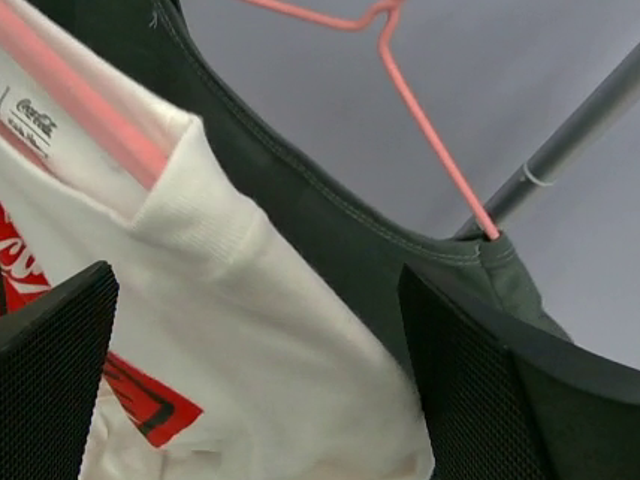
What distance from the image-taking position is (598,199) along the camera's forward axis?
454 mm

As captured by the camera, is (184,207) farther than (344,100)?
No

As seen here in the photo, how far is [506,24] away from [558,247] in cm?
19.0

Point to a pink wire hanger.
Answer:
(383,6)

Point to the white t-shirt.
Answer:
(234, 290)

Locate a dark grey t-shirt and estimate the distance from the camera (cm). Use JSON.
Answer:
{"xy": [278, 156], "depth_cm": 26.5}

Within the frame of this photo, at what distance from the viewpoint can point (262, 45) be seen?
56.2 cm

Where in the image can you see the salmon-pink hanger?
[9,36]

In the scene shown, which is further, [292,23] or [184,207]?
[292,23]

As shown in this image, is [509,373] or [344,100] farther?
[344,100]

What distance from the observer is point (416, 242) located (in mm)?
262

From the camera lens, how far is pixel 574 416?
0.072m

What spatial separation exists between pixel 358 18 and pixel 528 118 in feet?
0.521

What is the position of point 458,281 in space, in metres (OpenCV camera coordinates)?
(0.060, 0.018, 0.264)

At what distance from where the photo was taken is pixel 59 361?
0.347 ft

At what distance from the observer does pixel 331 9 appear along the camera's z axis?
0.492 m

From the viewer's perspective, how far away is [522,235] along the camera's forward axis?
51.5 centimetres

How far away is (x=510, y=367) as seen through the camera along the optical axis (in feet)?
0.294

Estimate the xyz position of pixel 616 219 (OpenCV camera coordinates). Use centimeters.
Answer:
(22.0, -1.6, 45.4)

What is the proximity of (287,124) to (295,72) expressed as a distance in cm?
6.4

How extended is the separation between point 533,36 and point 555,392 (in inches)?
15.16
